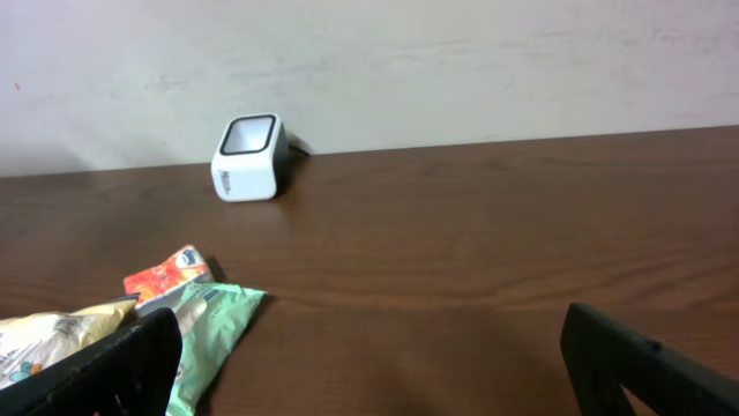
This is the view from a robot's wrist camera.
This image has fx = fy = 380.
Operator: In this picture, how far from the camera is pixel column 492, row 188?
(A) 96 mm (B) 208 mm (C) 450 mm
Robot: (C)
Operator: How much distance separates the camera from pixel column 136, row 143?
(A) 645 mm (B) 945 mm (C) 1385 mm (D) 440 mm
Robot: (A)
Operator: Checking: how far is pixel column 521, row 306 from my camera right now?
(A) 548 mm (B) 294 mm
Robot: (B)
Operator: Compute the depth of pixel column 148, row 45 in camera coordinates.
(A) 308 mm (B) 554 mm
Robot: (B)
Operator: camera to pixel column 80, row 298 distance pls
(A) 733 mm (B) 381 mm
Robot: (B)
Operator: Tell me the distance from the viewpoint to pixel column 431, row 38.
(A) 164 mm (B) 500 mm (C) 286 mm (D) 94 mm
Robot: (B)
